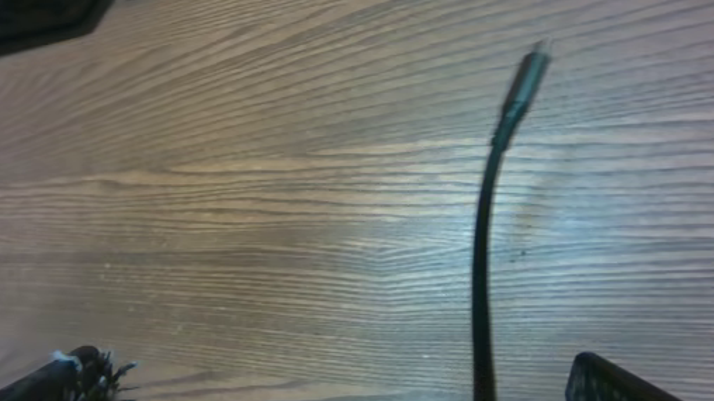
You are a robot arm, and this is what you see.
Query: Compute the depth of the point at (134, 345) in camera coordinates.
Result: 36.8 cm
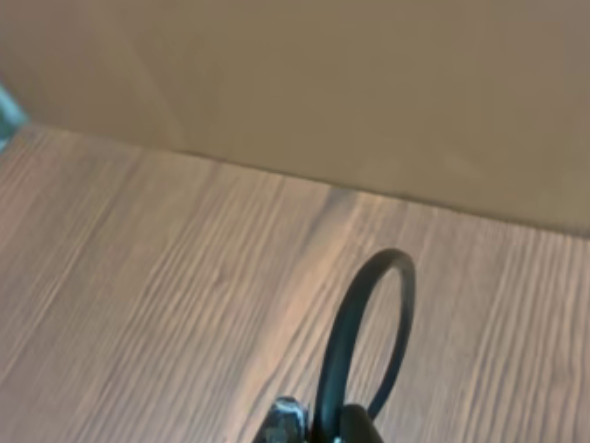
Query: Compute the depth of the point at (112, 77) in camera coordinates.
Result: 51.3 cm
